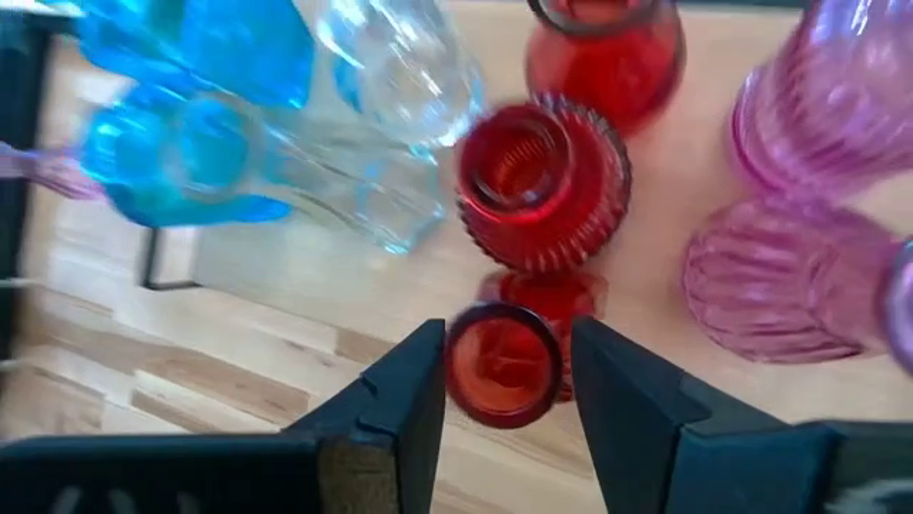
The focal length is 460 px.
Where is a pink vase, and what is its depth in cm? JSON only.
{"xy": [788, 257], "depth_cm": 13.8}
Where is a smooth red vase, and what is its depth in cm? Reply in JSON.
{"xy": [508, 334], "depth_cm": 13.1}
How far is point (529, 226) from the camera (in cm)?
13.2
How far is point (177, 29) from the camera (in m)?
0.193
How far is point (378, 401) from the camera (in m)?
0.065
